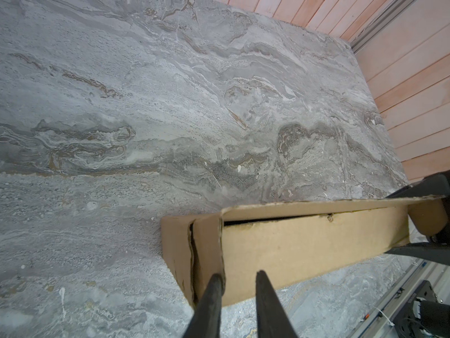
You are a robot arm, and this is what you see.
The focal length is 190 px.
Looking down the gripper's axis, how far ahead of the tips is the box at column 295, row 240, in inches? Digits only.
1.8
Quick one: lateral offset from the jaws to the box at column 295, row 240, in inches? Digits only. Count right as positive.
1.8
